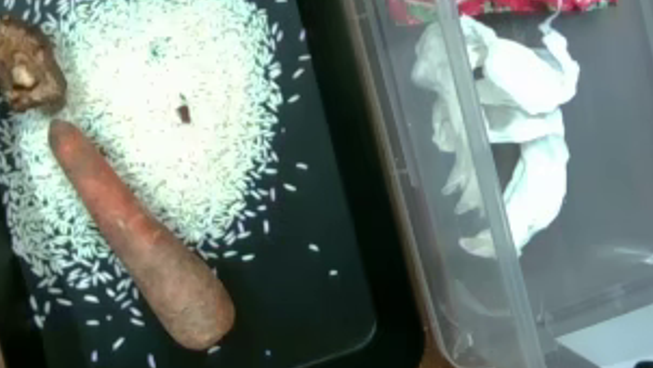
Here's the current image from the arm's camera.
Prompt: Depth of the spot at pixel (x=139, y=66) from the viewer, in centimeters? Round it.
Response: About 34 centimeters.

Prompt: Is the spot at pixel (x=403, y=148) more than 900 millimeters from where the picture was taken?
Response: Nope.

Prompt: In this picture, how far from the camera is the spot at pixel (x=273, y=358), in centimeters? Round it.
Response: About 37 centimeters.

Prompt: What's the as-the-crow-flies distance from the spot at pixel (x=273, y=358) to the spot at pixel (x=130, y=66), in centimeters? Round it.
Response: About 17 centimeters.

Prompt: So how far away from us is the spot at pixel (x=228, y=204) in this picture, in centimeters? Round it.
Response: About 36 centimeters.

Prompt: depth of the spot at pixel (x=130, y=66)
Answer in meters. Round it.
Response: About 0.34 meters.

